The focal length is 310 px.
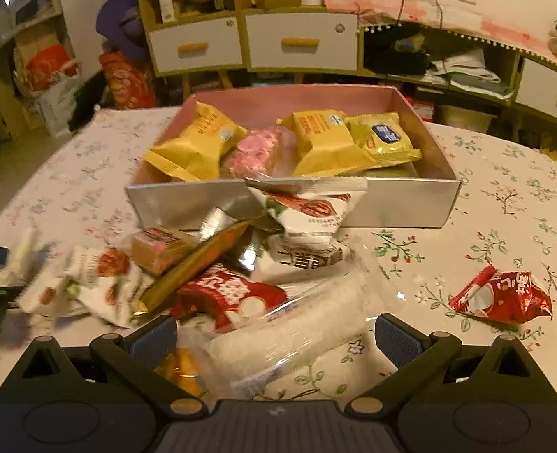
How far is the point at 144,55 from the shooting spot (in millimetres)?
1072

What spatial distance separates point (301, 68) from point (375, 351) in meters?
1.00

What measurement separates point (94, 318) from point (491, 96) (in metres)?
1.14

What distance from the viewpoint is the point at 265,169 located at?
0.25 m

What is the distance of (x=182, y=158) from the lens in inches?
9.89

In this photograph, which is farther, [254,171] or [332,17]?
[332,17]

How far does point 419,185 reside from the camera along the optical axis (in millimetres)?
199

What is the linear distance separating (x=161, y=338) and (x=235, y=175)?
0.574 ft

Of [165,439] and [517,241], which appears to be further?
[517,241]

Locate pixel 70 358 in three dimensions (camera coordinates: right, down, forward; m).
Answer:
(-0.061, 0.037, 0.068)

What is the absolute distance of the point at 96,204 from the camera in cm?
29.3

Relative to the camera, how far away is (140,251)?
0.650 ft

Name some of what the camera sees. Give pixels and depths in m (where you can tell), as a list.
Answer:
- lone red packet [504, 295]: 0.147 m
- pink-lined box [223, 201]: 0.219 m
- clear-wrapped white roll [291, 336]
- gold bar [196, 266]: 0.171 m

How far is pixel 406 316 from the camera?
0.576 ft

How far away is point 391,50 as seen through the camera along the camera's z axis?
0.81 meters

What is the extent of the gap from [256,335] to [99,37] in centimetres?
183.9

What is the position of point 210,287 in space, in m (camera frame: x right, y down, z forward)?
(-0.036, 0.032, 0.159)

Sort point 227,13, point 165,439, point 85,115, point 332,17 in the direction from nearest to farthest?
point 165,439 → point 332,17 → point 227,13 → point 85,115
